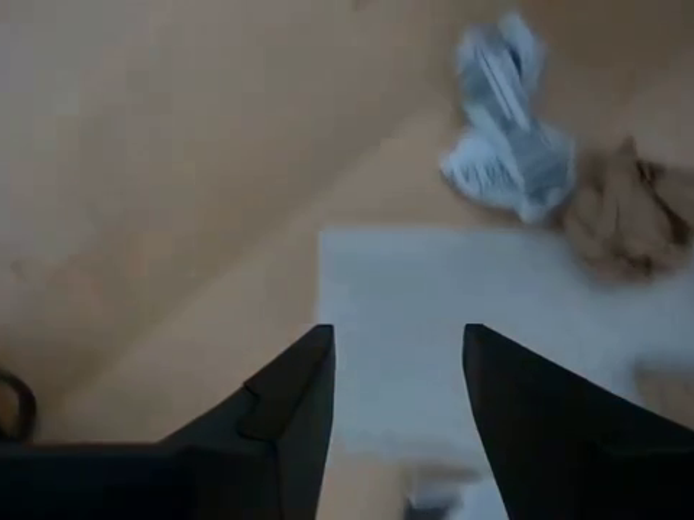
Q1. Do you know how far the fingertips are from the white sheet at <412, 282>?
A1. About 7.0cm.

